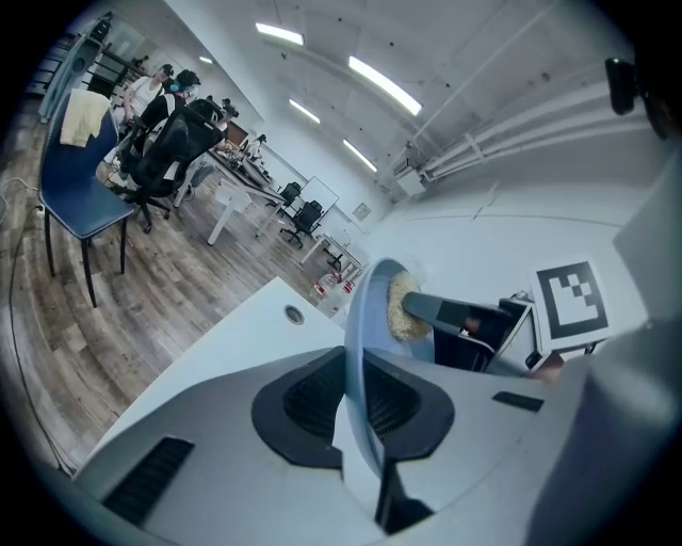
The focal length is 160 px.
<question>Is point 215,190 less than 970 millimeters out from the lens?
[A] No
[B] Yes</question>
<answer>A</answer>
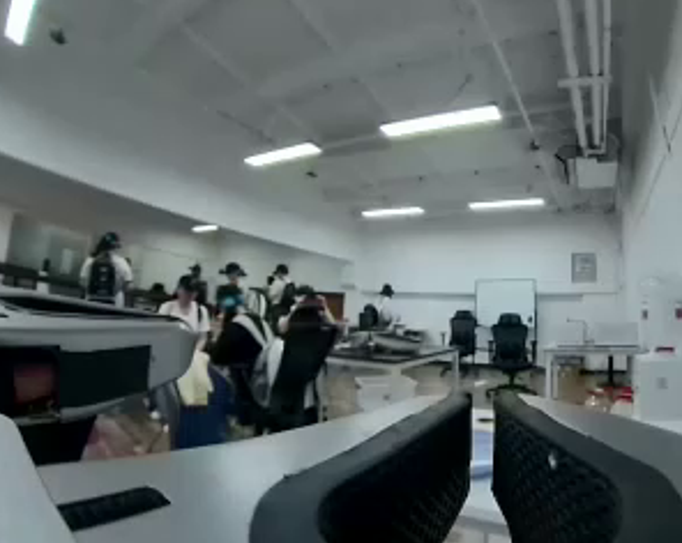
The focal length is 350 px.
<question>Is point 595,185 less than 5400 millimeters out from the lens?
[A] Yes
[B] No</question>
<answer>A</answer>
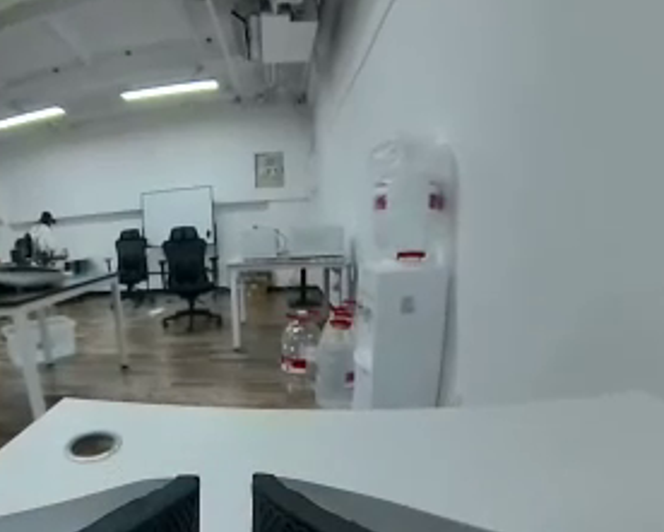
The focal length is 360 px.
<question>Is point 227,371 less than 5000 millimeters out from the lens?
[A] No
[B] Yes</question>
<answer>B</answer>
